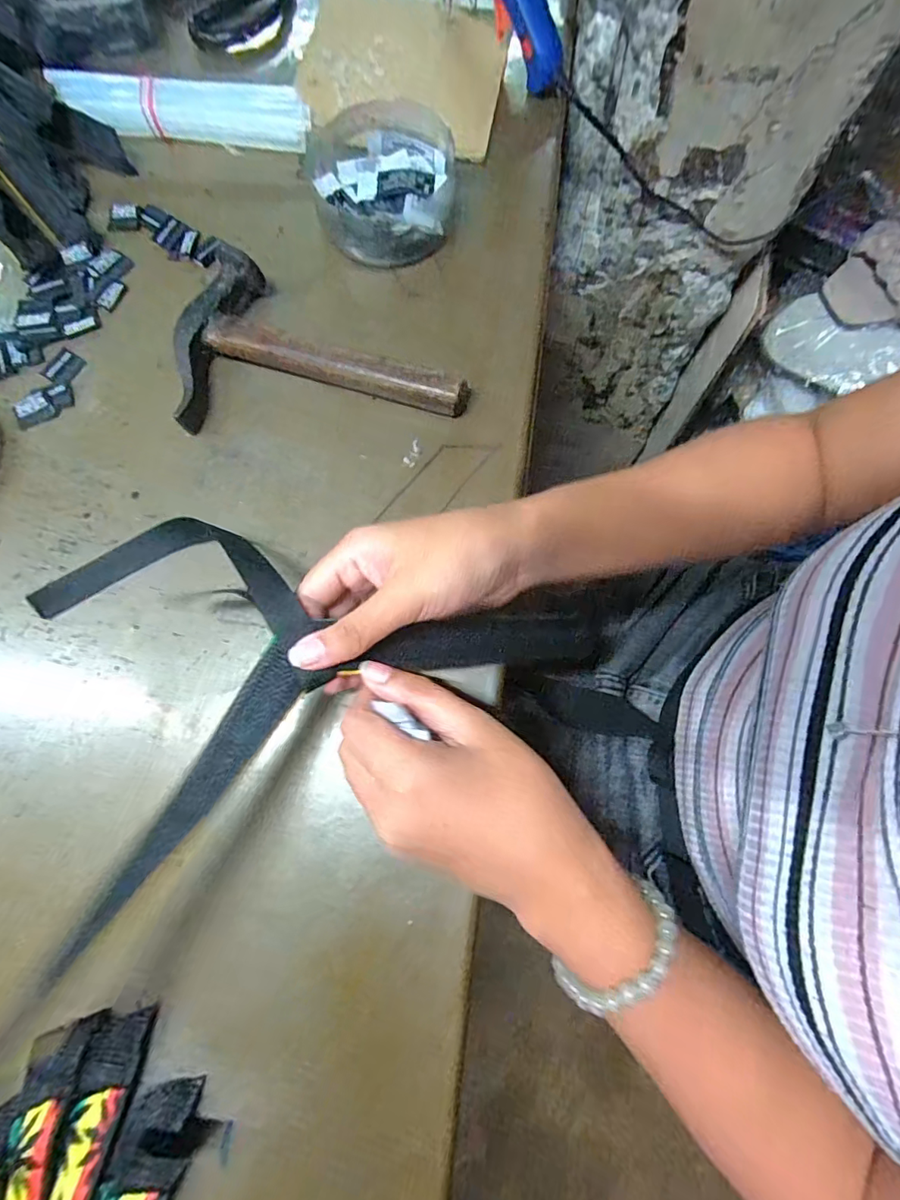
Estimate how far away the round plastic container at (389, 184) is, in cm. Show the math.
Edges: (380, 101), (380, 269)
True span ≈ 11.6 cm
Span in the image = 269 - 101 = 168 px
Focal length ≈ 520 px
Depth = focal length × true span / span in the image = 520 × 11.6 / 168 = 35.9 cm
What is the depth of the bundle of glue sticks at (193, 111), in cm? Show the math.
Edges: (56, 98), (310, 118)
True span ≈ 18.9 cm
Span in the image = √((310 - 56)² + (118 - 98)²) = 255 px
Depth = focal length × true span / span in the image = 520 × 18.9 / 255 = 38.5 cm
